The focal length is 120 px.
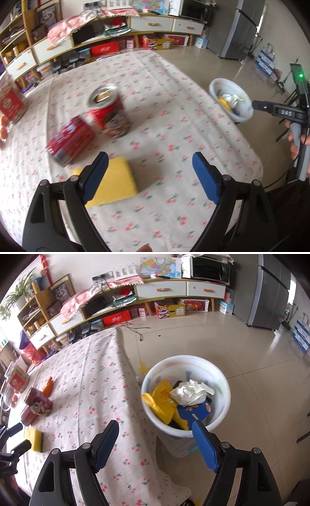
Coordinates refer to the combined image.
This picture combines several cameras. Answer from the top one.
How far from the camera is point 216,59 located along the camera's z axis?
118.9 cm

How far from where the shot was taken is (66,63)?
2.487 feet

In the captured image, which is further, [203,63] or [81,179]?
[203,63]

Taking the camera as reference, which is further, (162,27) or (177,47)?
(177,47)

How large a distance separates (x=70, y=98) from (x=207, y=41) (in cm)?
179.0

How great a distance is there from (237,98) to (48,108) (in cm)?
59.3

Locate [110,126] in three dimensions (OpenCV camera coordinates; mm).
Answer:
(-57, 6, 165)

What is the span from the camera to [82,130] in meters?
0.16

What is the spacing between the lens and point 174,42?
118.6cm

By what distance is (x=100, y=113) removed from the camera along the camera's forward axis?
14.5cm

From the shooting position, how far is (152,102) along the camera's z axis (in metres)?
0.25

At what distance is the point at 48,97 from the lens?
0.24m

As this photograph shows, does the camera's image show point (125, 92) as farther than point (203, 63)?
No

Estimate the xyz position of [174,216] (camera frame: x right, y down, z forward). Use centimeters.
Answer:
(3.8, 14.3, 13.7)

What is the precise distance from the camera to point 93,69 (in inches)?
12.38

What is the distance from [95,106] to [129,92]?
0.13m
